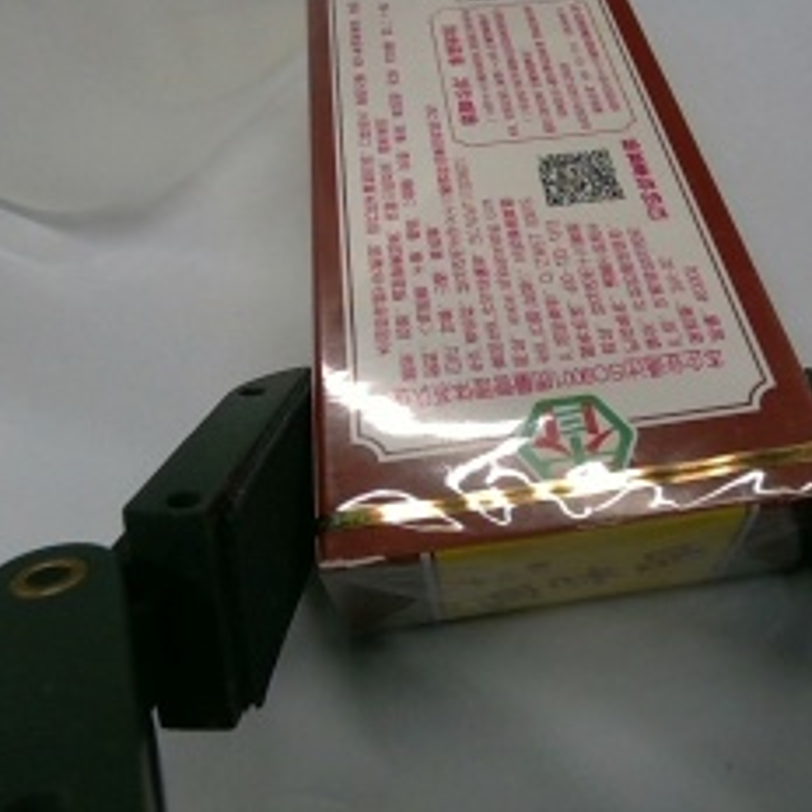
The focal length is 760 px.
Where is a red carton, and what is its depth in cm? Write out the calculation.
Position in the image: (537, 288)
Opposite edges: (313, 301), (760, 288)
Apparent size = √((760 − 313)² + (301 − 288)²) = 447 px
Actual size ≈ 5.1 cm
Depth = focal length × actual size / apparent size = 760 × 5.1 / 447 = 8.7 cm
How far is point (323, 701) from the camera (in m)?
0.094
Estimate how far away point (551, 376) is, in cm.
8.1
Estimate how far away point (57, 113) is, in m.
0.159
